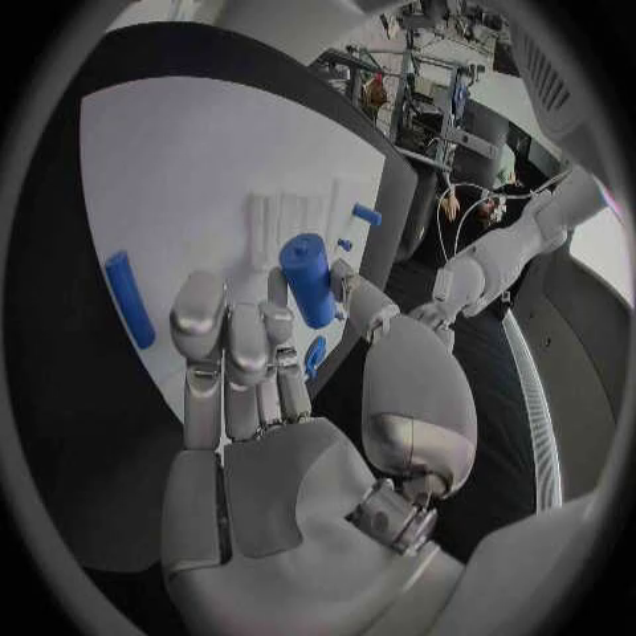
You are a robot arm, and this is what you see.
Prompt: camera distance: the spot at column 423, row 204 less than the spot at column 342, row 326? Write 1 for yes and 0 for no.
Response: 0

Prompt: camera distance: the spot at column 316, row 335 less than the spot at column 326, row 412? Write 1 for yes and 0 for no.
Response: 1

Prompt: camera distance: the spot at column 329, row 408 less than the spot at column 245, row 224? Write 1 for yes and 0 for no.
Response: 0

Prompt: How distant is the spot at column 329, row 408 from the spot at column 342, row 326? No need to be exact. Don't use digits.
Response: sixty centimetres

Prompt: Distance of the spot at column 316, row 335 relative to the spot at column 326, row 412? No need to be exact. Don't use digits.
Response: sixty-eight centimetres

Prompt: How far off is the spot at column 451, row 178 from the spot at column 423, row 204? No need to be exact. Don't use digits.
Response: twenty-eight centimetres

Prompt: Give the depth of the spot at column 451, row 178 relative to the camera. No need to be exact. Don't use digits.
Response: eighty centimetres

